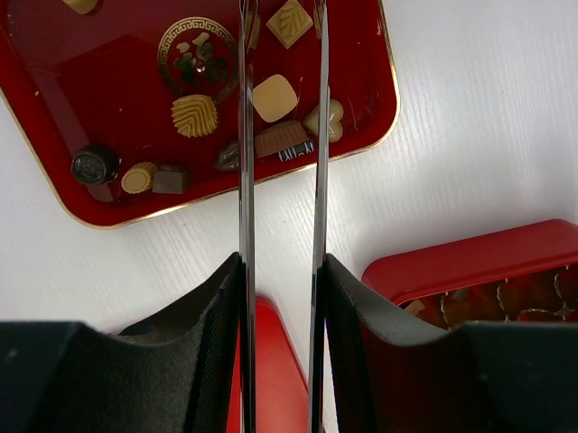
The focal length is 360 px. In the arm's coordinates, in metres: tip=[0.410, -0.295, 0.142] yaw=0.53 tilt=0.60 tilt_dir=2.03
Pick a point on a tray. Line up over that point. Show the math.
Tray: pixel (88, 78)
Where the gripper would land: (274, 198)
Error right in the picture ≈ -0.123 m
Error up in the picture ≈ 0.083 m
Picture right, in the arm's axes = (cos(yaw), sin(yaw)) = (cos(0.53), sin(0.53)) = (0.863, 0.506)
Picture up, in the arm's axes = (-sin(yaw), cos(yaw)) = (-0.506, 0.863)
Move = error right × picture right + error up × picture up = -0.123 × (0.863, 0.506) + 0.083 × (-0.506, 0.863) = (-0.148, 0.009) m
Goal = tip + move = (0.410, -0.295) + (-0.148, 0.009) = (0.262, -0.286) m
Distance to move = √((-0.148)² + 0.009²) = 0.148 m
Already lined up (within 0.02 m)? 0.148 ≥ 0.02, so no
